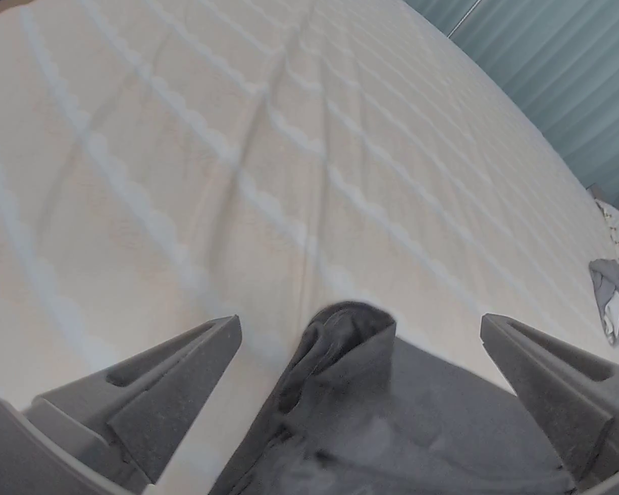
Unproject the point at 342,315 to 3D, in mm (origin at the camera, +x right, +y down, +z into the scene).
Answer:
(22, 48, 183)

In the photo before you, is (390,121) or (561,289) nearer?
(390,121)

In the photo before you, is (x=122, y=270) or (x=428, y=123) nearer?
(x=122, y=270)

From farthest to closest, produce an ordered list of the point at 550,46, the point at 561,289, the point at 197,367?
the point at 550,46 → the point at 561,289 → the point at 197,367

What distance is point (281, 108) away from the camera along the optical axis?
0.793 ft

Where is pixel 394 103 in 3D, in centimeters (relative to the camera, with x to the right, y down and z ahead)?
(12.1, -21.0, 33.1)

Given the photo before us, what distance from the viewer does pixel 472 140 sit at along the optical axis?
0.40 m

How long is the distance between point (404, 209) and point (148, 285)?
23.0 centimetres

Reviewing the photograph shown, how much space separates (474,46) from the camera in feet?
2.94

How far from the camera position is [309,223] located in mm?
208

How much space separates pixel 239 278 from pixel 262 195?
0.07 meters

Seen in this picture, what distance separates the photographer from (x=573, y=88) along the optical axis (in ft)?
2.41

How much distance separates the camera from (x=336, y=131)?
259 millimetres

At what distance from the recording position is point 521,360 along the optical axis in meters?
0.06

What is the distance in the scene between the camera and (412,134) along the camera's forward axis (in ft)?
1.04

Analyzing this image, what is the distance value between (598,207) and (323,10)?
1.60 m

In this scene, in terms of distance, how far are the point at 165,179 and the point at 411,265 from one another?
0.22 meters

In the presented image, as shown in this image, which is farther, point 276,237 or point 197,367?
point 276,237

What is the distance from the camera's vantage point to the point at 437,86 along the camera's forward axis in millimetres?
439

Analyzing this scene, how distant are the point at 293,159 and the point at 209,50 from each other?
0.17 metres

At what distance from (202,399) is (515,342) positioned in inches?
3.96

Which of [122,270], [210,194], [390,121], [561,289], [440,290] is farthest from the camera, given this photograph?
[561,289]

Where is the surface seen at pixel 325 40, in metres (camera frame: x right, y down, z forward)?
(0.014, -0.326, 0.334)
